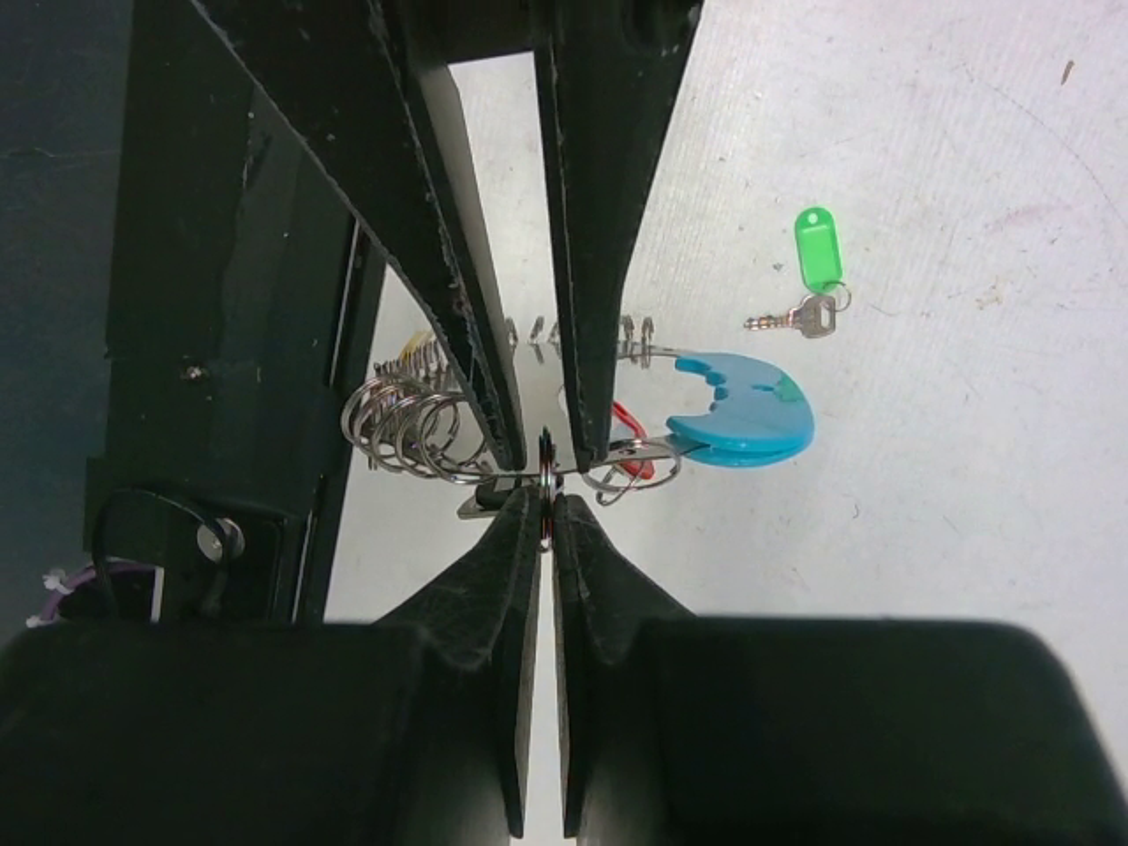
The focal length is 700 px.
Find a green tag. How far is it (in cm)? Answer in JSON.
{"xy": [816, 238], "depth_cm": 39.7}
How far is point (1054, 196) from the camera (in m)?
0.392
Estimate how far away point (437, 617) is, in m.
0.079
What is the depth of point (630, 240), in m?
0.099
